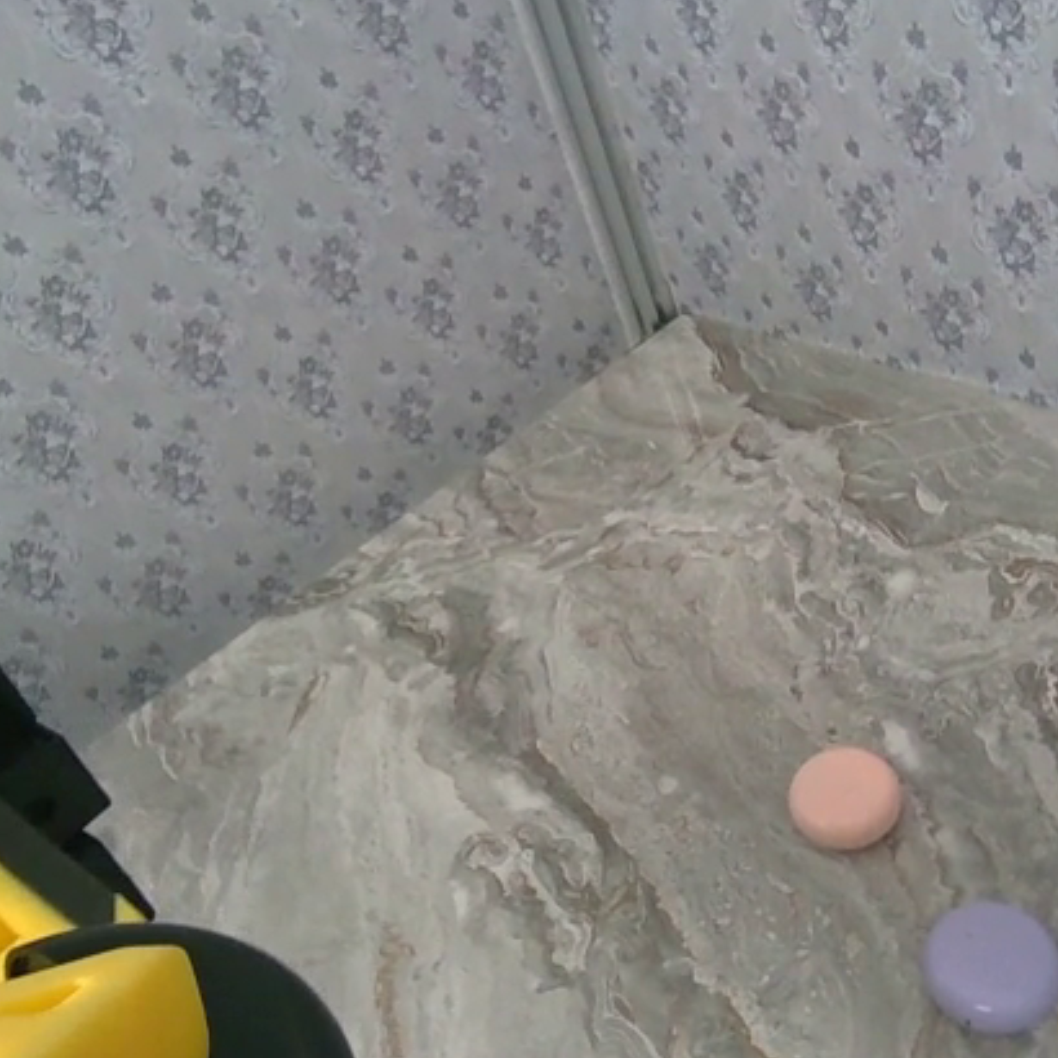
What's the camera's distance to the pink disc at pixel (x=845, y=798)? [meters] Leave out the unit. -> 0.443
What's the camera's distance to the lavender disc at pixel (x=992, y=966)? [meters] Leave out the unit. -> 0.369
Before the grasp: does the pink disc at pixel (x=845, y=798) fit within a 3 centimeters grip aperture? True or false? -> False
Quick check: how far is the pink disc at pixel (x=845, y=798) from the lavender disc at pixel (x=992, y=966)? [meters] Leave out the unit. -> 0.096
